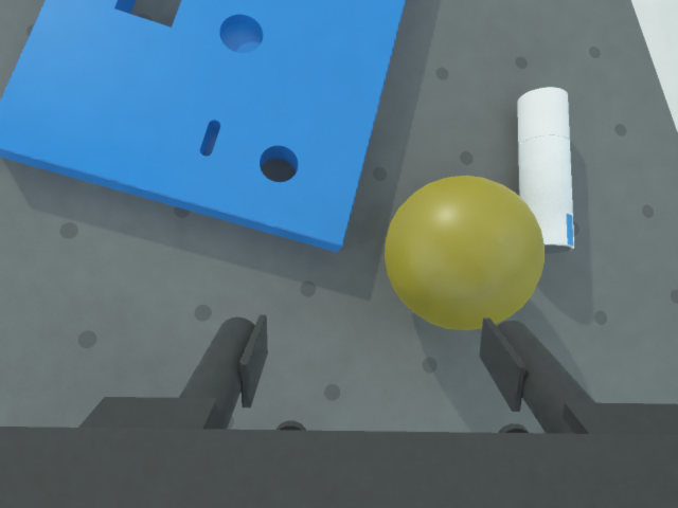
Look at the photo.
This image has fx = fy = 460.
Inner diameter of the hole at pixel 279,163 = 0.6 inches
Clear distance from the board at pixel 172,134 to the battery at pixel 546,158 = 2.4 inches
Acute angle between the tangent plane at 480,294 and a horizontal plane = 37 deg
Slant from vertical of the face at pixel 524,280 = 52 deg
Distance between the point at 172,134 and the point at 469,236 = 4.6 inches
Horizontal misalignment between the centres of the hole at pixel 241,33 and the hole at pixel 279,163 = 2.2 inches
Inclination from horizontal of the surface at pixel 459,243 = 23 deg
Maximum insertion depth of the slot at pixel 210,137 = 0.3 inches
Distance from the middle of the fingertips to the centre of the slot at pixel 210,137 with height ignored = 3.6 inches
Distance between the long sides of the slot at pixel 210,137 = 0.2 inches
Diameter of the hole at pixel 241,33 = 0.7 inches
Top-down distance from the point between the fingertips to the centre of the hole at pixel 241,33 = 5.0 inches
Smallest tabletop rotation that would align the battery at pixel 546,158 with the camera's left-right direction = 87 deg
